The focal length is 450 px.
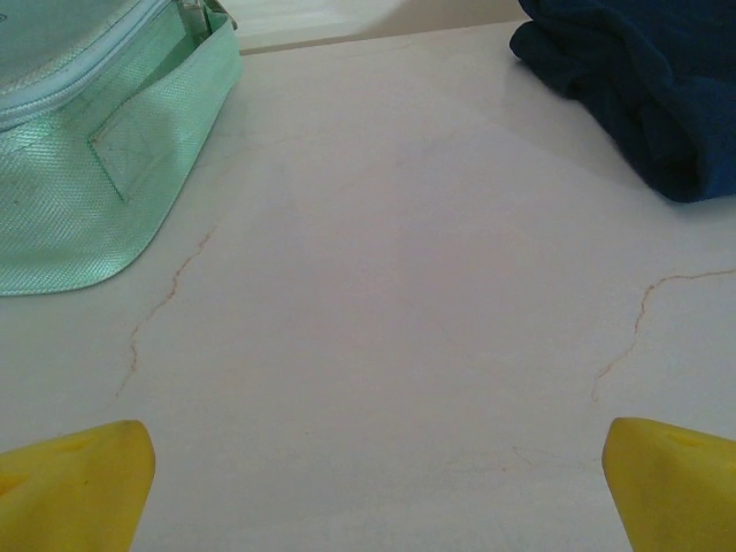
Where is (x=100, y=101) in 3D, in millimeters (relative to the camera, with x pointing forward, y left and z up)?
(187, 112, 73)

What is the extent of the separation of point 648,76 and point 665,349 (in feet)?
0.492

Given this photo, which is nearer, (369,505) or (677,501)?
(677,501)

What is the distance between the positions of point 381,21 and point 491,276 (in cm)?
29.5

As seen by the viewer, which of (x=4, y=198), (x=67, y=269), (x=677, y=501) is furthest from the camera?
(x=67, y=269)

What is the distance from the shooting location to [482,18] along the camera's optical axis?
397 mm

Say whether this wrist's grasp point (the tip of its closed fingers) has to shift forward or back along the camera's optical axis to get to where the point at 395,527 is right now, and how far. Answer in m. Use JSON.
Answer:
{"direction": "forward", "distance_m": 0.045}

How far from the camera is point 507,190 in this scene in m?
0.239

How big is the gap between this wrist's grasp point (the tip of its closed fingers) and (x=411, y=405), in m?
0.074

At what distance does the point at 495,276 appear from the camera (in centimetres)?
20.1

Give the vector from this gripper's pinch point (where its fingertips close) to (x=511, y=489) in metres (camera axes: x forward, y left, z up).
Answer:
(0.049, -0.044, -0.033)

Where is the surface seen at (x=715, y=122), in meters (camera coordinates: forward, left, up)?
(0.205, -0.159, 0.070)

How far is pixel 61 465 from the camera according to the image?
0.236 feet

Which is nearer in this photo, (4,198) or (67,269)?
(4,198)

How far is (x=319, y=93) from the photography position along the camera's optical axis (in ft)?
1.070

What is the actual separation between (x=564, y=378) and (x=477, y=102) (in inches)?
8.02

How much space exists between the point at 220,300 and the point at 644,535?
0.570 feet

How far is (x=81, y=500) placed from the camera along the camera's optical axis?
74 millimetres

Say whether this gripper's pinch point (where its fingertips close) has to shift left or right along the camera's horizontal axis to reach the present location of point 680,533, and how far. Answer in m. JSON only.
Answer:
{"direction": "right", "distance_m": 0.049}

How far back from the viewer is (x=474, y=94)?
0.308 m

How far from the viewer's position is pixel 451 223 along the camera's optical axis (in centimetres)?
22.5

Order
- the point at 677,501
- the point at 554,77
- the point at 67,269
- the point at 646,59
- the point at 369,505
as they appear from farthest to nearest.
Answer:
1. the point at 554,77
2. the point at 646,59
3. the point at 67,269
4. the point at 369,505
5. the point at 677,501

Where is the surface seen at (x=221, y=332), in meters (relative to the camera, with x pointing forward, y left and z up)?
(0.193, 0.063, -0.025)

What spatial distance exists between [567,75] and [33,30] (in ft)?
0.964

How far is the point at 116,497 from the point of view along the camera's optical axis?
3.27 inches

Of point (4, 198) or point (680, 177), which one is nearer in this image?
point (4, 198)

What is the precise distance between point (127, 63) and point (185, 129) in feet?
0.153
